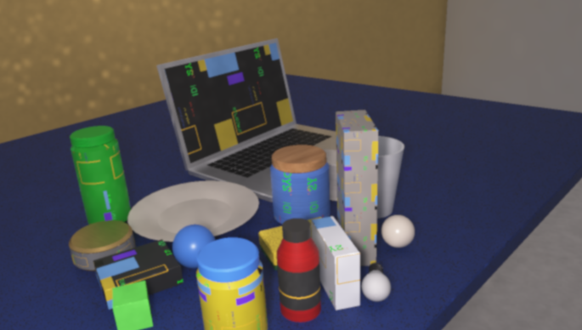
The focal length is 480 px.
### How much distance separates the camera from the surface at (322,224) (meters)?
0.581 m.

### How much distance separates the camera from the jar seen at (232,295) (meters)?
0.453 m.

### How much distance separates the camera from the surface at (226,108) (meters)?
0.992 m.

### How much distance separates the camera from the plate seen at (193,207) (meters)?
0.786 m.

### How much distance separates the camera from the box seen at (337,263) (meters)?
0.520 m.

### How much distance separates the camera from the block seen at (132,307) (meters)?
0.512 m.

